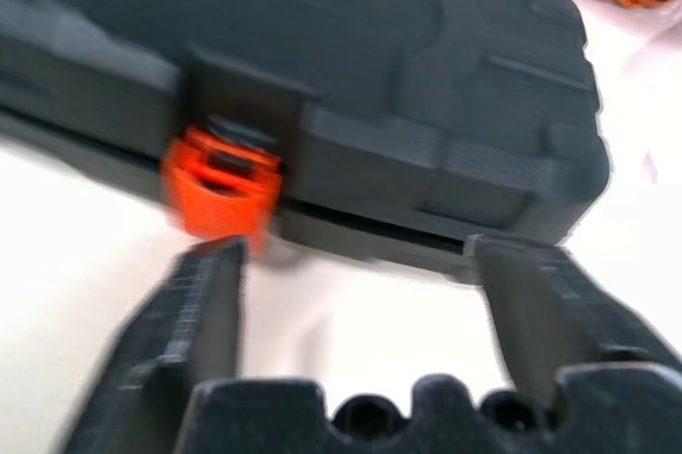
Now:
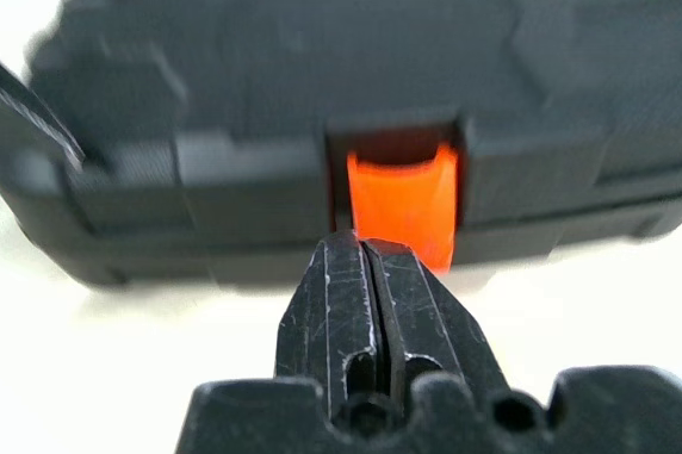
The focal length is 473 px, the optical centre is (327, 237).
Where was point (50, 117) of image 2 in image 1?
out of view
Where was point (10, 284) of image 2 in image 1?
out of view
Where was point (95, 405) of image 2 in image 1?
out of view
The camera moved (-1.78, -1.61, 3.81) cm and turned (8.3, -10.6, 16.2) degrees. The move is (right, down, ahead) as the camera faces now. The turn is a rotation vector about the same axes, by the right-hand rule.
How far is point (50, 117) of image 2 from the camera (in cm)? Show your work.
Same point in image 1: out of view, so can't triangulate
Depth ≈ 11.6 cm
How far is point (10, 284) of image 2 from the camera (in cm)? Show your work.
Same point in image 1: out of view, so can't triangulate
Depth ≈ 16.7 cm
